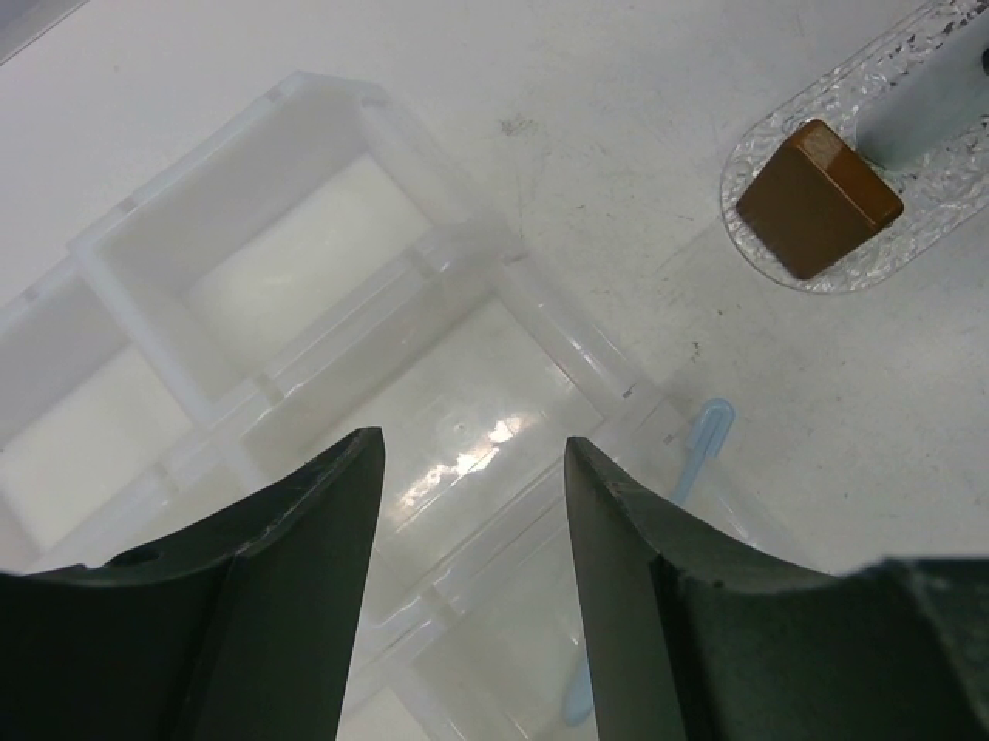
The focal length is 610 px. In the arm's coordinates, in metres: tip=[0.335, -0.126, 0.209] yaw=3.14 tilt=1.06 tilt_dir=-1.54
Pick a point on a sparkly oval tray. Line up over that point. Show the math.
Sparkly oval tray: at (943, 192)
Spot straight below the gripper: (507, 466)
Offset right in the image ≈ 0.252 m
Offset up in the image ≈ 0.158 m
Image right, in the arm's axes = (cos(yaw), sin(yaw)) = (cos(3.14), sin(3.14)) = (-1.000, 0.002)
Image up, in the arm's axes = (-sin(yaw), cos(yaw)) = (-0.002, -1.000)
Move = offset right × image right + offset up × image up = 0.252 × (-1.000, 0.002) + 0.158 × (-0.002, -1.000) = (-0.252, -0.157) m
Target = tip + move = (0.335, -0.126) + (-0.252, -0.157) = (0.083, -0.283) m
Length of the move = √((-0.252)² + (-0.157)²) = 0.297 m
Lined up already (within 0.02 m)? 0.297 ≥ 0.02, so no
